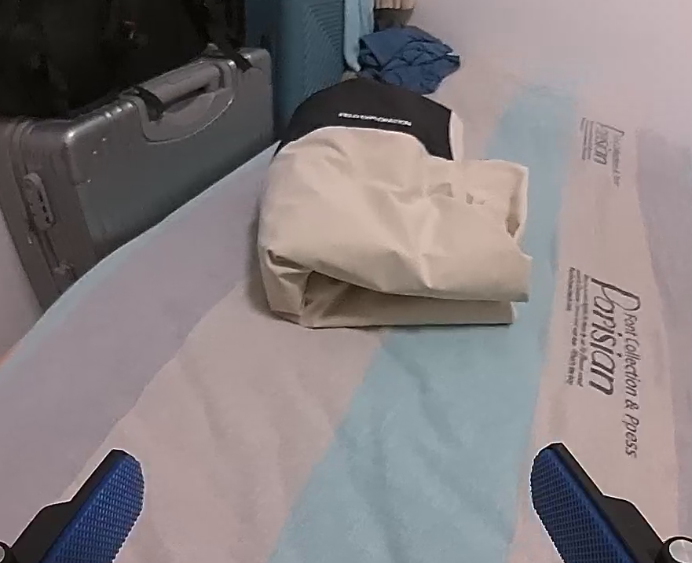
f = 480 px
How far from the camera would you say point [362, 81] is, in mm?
522 mm
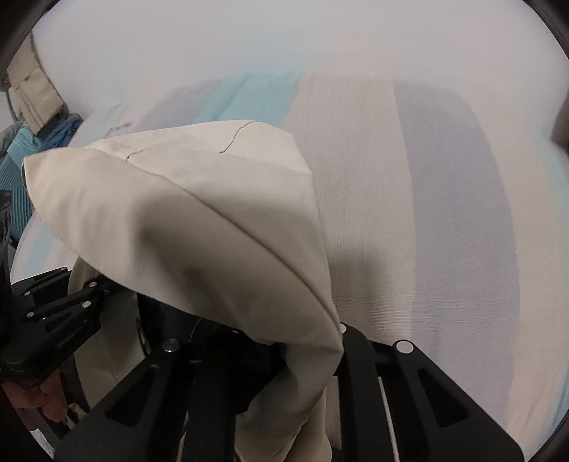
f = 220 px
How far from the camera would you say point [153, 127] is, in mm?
287 mm
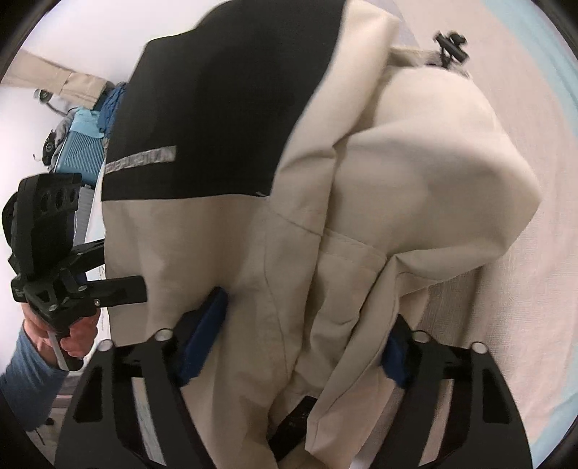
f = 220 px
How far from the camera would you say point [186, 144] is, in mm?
84 mm
